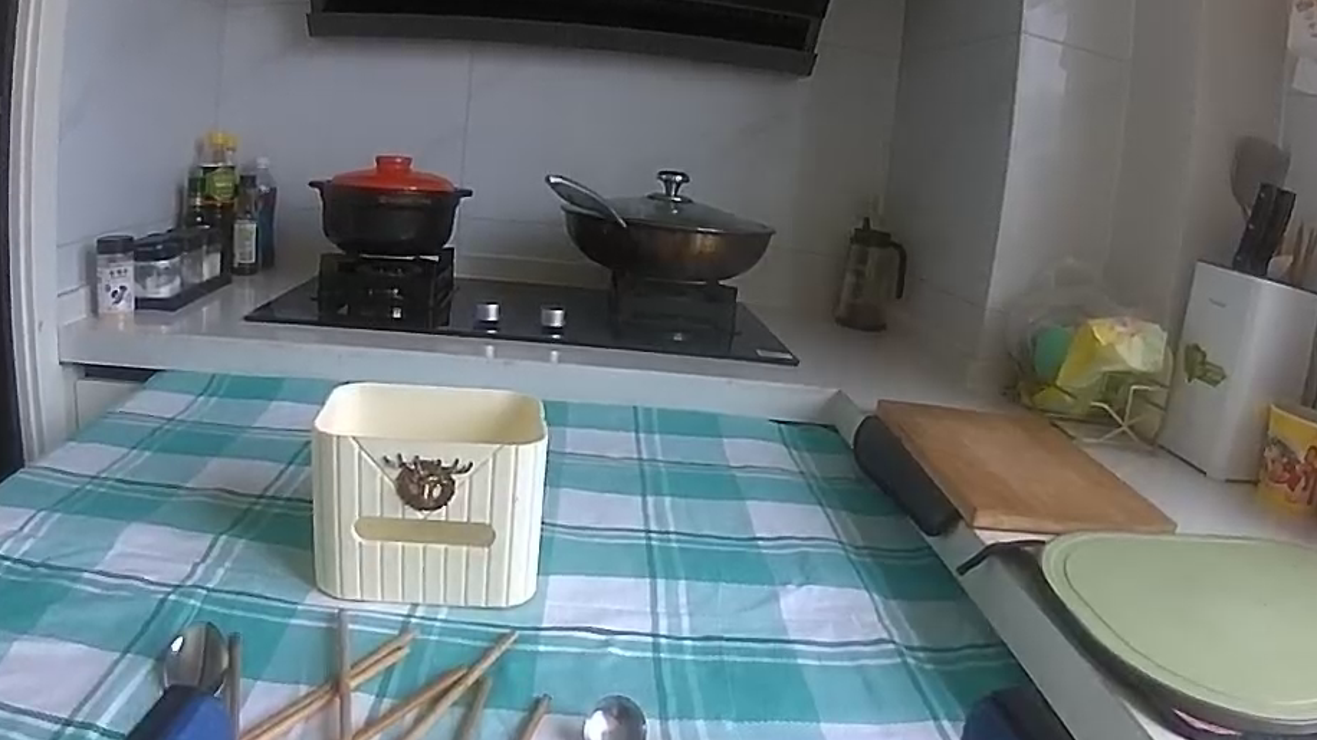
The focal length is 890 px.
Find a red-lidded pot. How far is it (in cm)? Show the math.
Position in the image: (396, 210)
Edge pixels: (322, 206), (456, 206)
Apparent size = 456 − 322 = 134 px
Actual size ≈ 20.4 cm
Depth = focal length × actual size / apparent size = 890 × 20.4 / 134 = 135.5 cm
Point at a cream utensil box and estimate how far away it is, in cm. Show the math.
Position in the image: (429, 482)
Edge pixels: (313, 490), (543, 500)
Apparent size = √((543 − 313)² + (500 − 490)²) = 230 px
Actual size ≈ 15.9 cm
Depth = focal length × actual size / apparent size = 890 × 15.9 / 230 = 61.5 cm
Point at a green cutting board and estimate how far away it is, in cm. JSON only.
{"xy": [1274, 638], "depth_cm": 48.4}
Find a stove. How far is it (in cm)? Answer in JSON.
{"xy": [357, 295], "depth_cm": 126.9}
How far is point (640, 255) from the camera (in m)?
1.23
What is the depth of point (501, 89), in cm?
151.6
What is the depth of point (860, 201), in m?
1.58
